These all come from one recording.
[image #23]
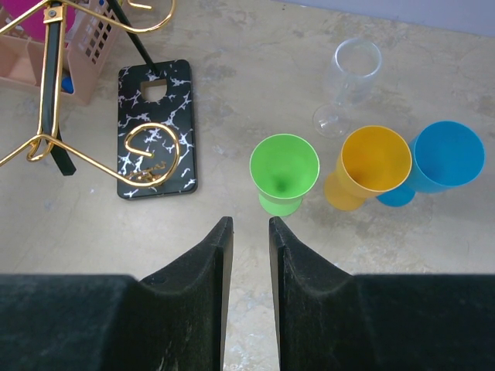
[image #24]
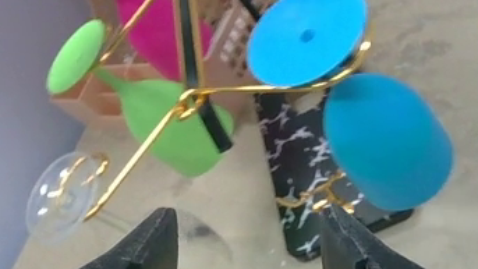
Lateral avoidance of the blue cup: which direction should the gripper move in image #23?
Left.
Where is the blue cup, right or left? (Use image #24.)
Right.
